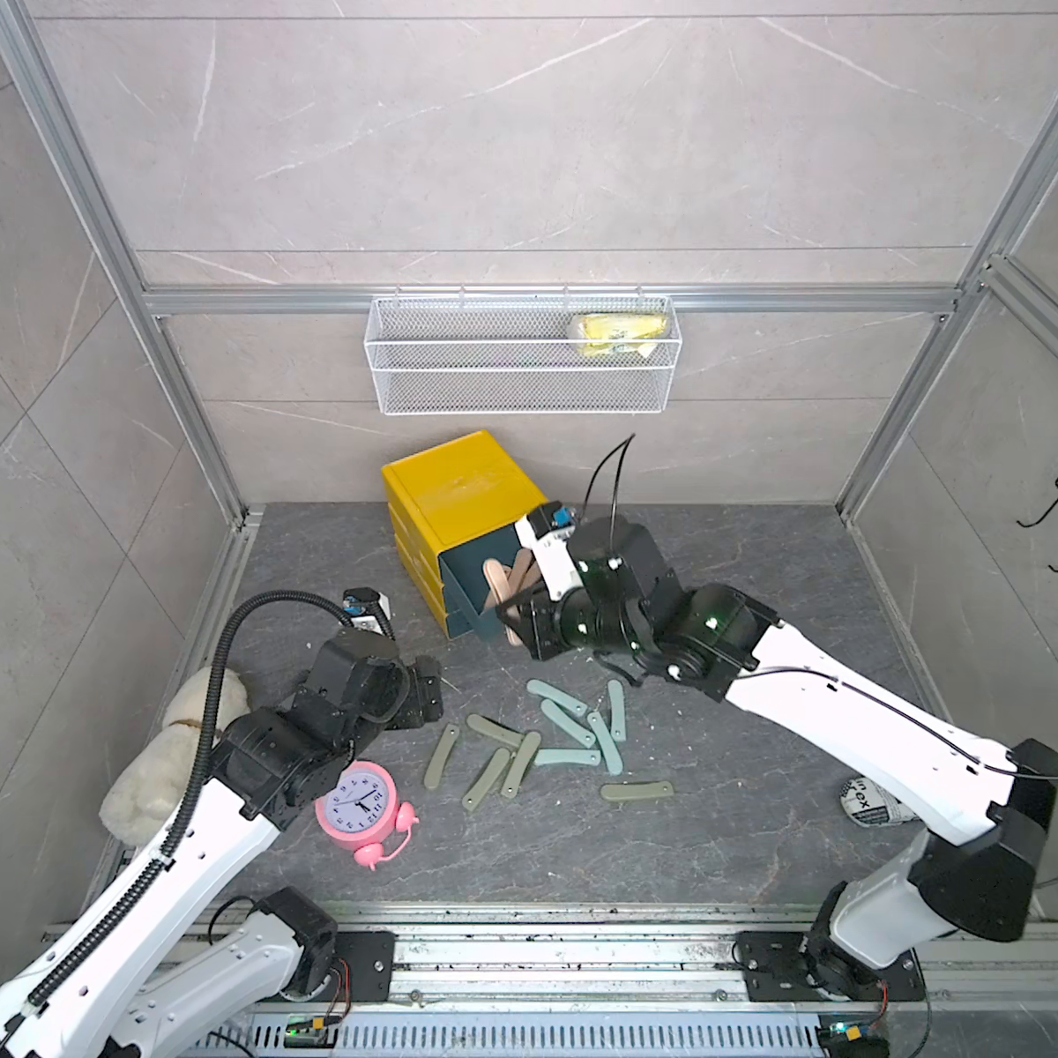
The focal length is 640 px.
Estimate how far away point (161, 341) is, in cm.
97.1
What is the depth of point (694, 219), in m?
0.861
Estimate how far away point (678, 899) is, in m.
0.806
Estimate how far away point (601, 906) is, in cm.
81.4
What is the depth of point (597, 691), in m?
0.983
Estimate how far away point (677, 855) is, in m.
0.835
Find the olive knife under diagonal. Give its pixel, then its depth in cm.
(473, 797), 87.8 cm
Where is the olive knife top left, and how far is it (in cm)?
(500, 731), 93.9 cm
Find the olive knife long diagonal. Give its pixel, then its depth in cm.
(531, 744), 91.9 cm
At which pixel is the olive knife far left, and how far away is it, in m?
(431, 776), 0.893 m
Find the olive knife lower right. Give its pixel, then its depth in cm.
(614, 791), 88.2 cm
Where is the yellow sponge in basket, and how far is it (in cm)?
(600, 334), 86.5 cm
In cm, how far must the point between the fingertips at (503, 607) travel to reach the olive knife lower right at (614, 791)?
34.7
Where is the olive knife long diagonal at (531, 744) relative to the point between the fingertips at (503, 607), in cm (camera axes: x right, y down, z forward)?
3.7, 21.0, 20.6
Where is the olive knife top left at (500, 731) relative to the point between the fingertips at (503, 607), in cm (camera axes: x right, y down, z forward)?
-0.7, 19.6, 22.5
